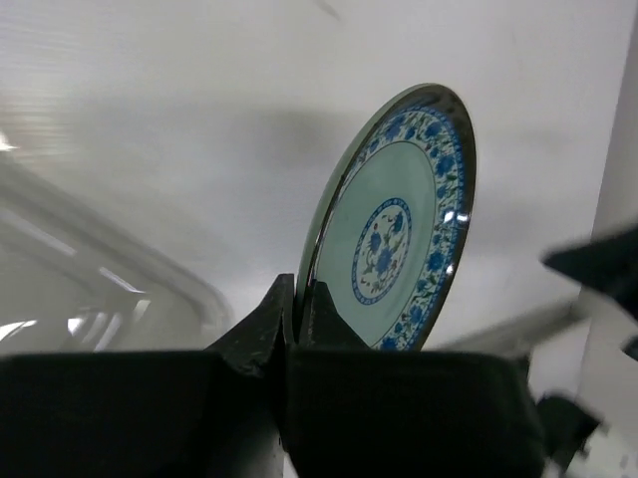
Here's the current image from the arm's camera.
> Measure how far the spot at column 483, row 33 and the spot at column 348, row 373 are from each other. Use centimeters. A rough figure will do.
52 centimeters
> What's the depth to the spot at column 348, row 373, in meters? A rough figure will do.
0.03 meters
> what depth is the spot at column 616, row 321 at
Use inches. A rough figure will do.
28 inches
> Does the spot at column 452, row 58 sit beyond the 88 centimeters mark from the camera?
no
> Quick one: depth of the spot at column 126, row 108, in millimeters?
283 millimeters
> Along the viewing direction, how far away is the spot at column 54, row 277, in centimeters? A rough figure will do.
28 centimeters
